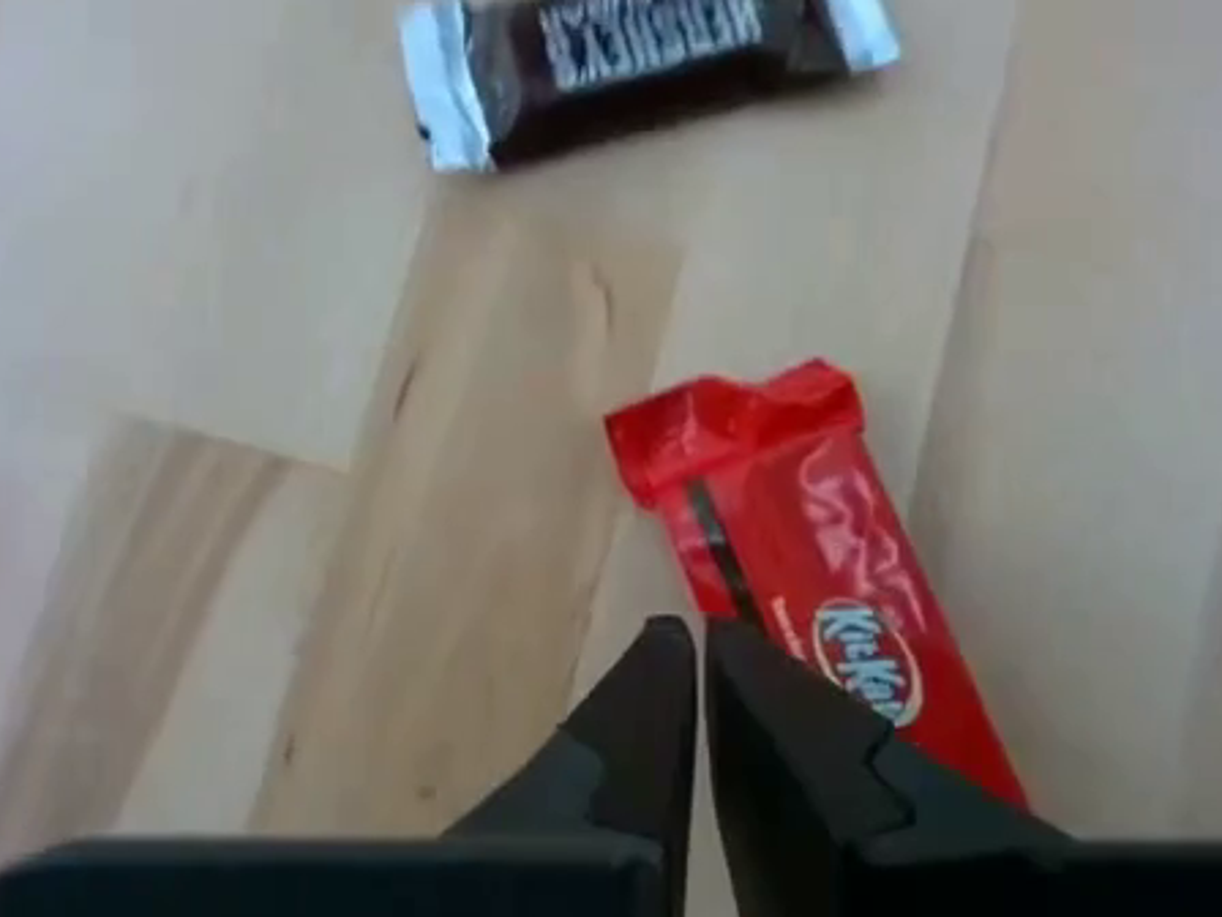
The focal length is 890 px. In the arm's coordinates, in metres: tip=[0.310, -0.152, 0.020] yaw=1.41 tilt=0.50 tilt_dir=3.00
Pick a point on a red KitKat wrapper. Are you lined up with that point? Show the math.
Red KitKat wrapper: pixel (833, 615)
Where the gripper would land: (688, 650)
Gap right in the image ~ 0.020 m
Gap up in the image ~ 0.004 m
Image right, in the arm's axes = (cos(yaw), sin(yaw)) = (cos(1.41), sin(1.41)) = (0.160, 0.987)
Image up, in the arm's axes = (-sin(yaw), cos(yaw)) = (-0.987, 0.160)
Move = gap right * image right + gap up * image up = 0.020 * (0.160, 0.987) + 0.004 * (-0.987, 0.160) = (-0.001, 0.020) m
Target = tip + move = (0.310, -0.152) + (-0.001, 0.020) = (0.309, -0.132) m
Length of the move = sqrt((-0.001)**2 + 0.020**2) = 0.02002 m
Lined up (within 0.02 m)? 0.02002 >= 0.02, so no
